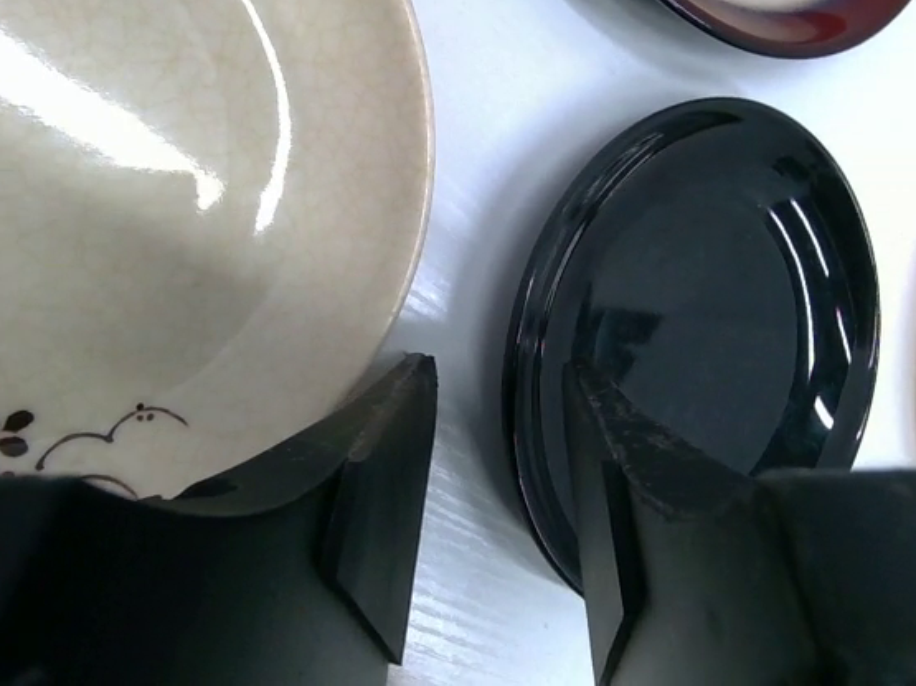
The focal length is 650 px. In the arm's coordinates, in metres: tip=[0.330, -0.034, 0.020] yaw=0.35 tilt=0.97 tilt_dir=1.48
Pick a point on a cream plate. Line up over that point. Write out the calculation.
Cream plate: pixel (213, 124)
Spot straight below the gripper: (474, 363)
Error right in the image ~ -0.058 m
Error up in the image ~ 0.051 m
Image right, in the arm's axes = (cos(yaw), sin(yaw)) = (cos(0.35), sin(0.35)) = (0.939, 0.343)
Image up, in the arm's axes = (-sin(yaw), cos(yaw)) = (-0.343, 0.939)
Move = error right * image right + error up * image up = -0.058 * (0.939, 0.343) + 0.051 * (-0.343, 0.939) = (-0.072, 0.028) m
Goal = tip + move = (0.330, -0.034) + (-0.072, 0.028) = (0.258, -0.006) m
Length of the move = sqrt((-0.072)**2 + 0.028**2) = 0.077 m
Lined up already (within 0.02 m)? 0.077 >= 0.02, so no
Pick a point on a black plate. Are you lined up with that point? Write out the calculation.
Black plate: pixel (702, 264)
Spot straight below the gripper: (474, 363)
Error right in the image ~ 0.071 m
Error up in the image ~ 0.025 m
Image right, in the arm's axes = (cos(yaw), sin(yaw)) = (cos(0.35), sin(0.35)) = (0.939, 0.343)
Image up, in the arm's axes = (-sin(yaw), cos(yaw)) = (-0.343, 0.939)
Move = error right * image right + error up * image up = 0.071 * (0.939, 0.343) + 0.025 * (-0.343, 0.939) = (0.058, 0.048) m
Goal = tip + move = (0.330, -0.034) + (0.058, 0.048) = (0.388, 0.014) m
Length of the move = sqrt(0.058**2 + 0.048**2) = 0.075 m
Lined up (within 0.02 m)? 0.075 >= 0.02, so no
